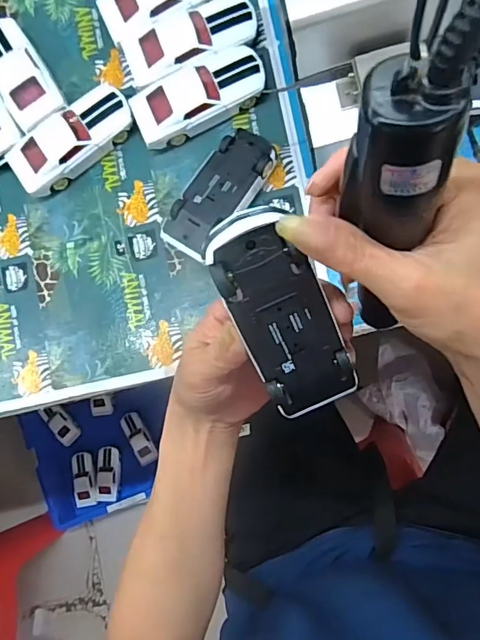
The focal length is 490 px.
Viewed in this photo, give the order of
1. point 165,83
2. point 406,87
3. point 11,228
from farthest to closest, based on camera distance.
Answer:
point 11,228
point 165,83
point 406,87

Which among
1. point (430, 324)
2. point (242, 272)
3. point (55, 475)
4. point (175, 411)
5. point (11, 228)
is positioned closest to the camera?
point (430, 324)

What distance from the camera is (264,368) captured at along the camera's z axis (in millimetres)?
281

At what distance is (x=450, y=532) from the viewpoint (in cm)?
50.6

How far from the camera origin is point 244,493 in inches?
23.62

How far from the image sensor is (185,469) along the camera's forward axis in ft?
1.233

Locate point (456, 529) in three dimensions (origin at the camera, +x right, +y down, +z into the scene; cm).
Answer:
(23.7, 23.0, 50.7)

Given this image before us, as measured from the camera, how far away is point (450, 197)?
22.3 centimetres

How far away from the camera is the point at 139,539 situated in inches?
15.57

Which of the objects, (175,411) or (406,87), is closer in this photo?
(406,87)

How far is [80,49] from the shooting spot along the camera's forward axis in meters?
0.541

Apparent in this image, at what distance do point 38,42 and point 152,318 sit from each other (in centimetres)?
32.9

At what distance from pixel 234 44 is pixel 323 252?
0.351 meters

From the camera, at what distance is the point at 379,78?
0.170 meters

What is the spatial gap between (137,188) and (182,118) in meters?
0.083

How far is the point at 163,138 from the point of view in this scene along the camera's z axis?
1.585 feet

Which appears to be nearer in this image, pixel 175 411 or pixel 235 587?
pixel 175 411

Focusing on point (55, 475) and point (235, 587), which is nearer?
point (235, 587)

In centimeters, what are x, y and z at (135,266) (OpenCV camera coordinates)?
(-10.4, -5.3, 49.8)

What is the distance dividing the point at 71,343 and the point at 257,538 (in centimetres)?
31.5

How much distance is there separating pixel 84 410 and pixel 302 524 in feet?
2.714

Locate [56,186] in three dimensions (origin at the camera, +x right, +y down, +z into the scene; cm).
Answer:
(-18.6, -13.6, 51.8)

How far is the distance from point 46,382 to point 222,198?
25.7 cm
